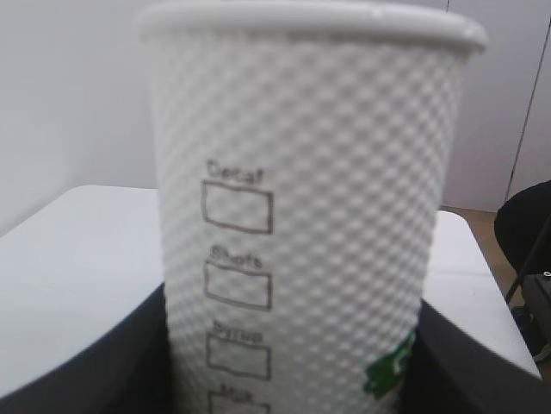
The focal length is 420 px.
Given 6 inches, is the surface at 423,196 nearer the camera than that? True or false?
True
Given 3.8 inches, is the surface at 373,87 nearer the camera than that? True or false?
True
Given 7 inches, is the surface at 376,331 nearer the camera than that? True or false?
True
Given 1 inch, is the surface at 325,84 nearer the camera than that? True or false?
False
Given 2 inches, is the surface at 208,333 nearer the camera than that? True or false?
False
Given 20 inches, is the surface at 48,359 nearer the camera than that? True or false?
True
